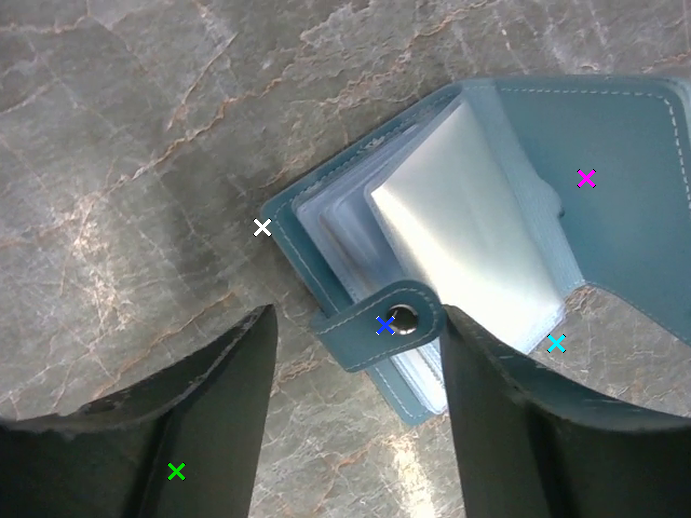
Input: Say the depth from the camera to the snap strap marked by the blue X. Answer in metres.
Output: 0.133 metres
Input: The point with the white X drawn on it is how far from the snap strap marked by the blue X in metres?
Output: 0.056 metres
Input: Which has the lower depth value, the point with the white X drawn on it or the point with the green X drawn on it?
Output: the point with the green X drawn on it
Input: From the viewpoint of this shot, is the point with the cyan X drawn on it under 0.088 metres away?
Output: no
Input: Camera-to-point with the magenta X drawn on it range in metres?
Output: 0.140 metres
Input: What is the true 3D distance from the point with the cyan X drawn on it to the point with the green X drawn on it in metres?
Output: 0.179 metres
